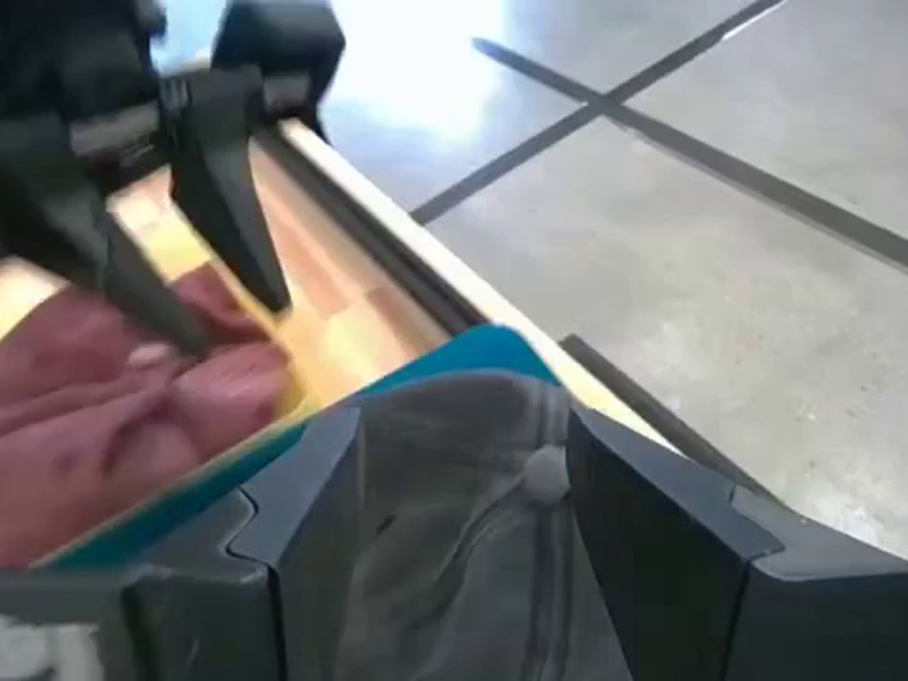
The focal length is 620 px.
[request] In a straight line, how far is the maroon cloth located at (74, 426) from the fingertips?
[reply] 0.245 m
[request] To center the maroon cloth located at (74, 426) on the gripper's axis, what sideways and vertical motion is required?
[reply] 0.171 m left / 0.080 m down
